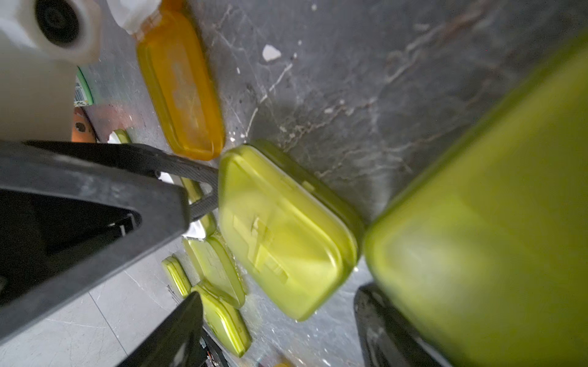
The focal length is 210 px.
Drawing a vertical divider line midway between the closed yellow-green pillbox at (286,228) and the open orange pillbox at (181,88), which side of it is the closed yellow-green pillbox at (286,228) on, right or left? right
Suppose a detector swapped the horizontal pixel positions of the closed yellow-green pillbox at (286,228) and the open orange pillbox at (181,88), with x growing rightward. Would the x-value it gives the closed yellow-green pillbox at (286,228) be too small or too large? too small
Suppose a lens blur is added that grows stronger with distance from the camera. Which of the closed yellow-green pillbox at (286,228) or the open orange pillbox at (181,88) would be more blurred? the open orange pillbox
